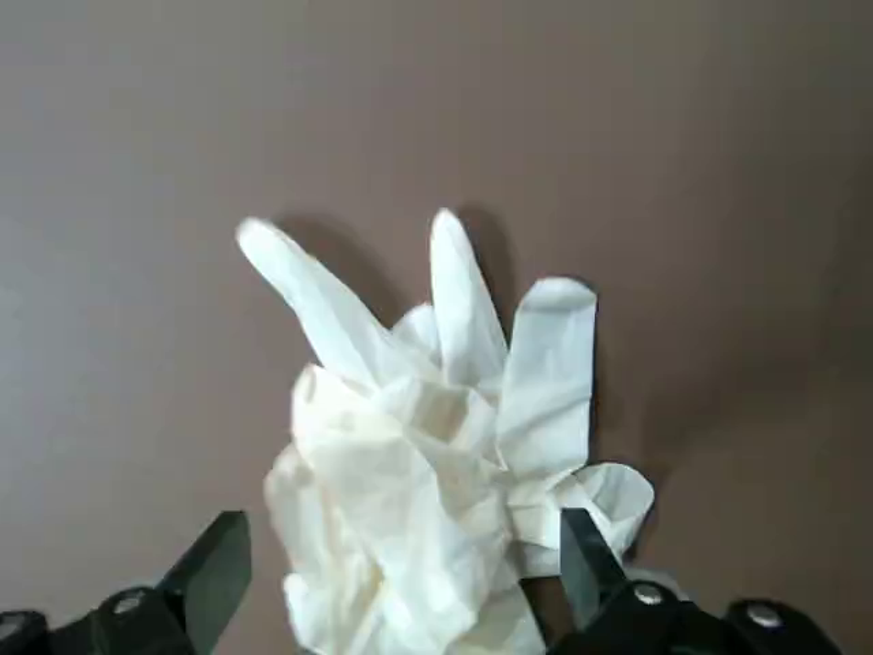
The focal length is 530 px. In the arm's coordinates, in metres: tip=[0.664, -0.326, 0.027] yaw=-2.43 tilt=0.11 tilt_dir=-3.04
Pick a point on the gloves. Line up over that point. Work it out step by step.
Gloves: at (423, 463)
Going straight down, the gripper lands at: (409, 514)
Error right in the image ≈ 0.004 m
Error up in the image ≈ 0.015 m
Image right, in the arm's axes = (cos(yaw), sin(yaw)) = (cos(-2.43), sin(-2.43)) = (-0.757, -0.653)
Image up, in the arm's axes = (-sin(yaw), cos(yaw)) = (0.653, -0.757)
Move = error right * image right + error up * image up = 0.004 * (-0.757, -0.653) + 0.015 * (0.653, -0.757) = (0.007, -0.014) m
Goal = tip + move = (0.664, -0.326) + (0.007, -0.014) = (0.671, -0.340) m
Distance to move = sqrt(0.007^2 + (-0.014)^2) = 0.016 m
Lined up before moving (within 0.02 m)? 0.016 < 0.02, so yes
